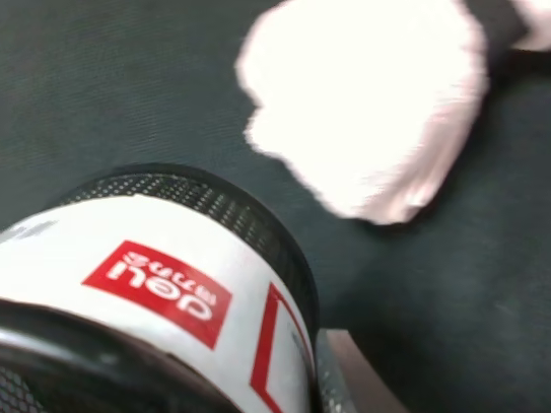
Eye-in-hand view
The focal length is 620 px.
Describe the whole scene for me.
A black mesh container with a white paper band and a red "deli" logo is in the lower left, with the logo appearing upside down. Above and to the right of it, a pale, crumpled, cloth-like item lies on a dark surface, looking very bright and washed out. A dark piece and another bit of pale material are at the top right corner.
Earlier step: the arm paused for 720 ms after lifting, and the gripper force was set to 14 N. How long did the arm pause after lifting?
720 ms
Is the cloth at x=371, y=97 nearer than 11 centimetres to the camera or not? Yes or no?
no
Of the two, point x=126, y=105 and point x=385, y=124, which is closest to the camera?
point x=385, y=124
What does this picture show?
It shows a black mesh container with a red and white deli label near a bright, pale, crumpled cloth-like item on a dark surface.
